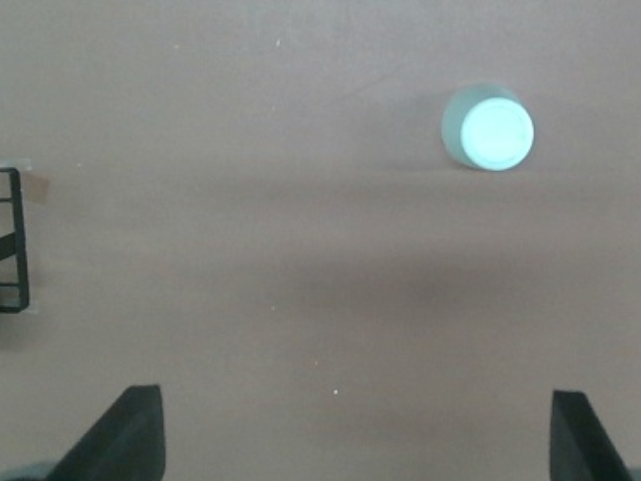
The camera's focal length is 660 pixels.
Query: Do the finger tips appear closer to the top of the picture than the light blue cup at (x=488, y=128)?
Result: No.
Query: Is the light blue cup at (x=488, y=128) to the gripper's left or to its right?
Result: Right.
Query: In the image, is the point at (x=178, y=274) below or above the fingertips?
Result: Above.
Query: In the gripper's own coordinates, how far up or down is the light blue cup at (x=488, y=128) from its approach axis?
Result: 4.9 cm up.
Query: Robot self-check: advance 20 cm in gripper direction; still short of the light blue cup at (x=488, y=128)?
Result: Yes.
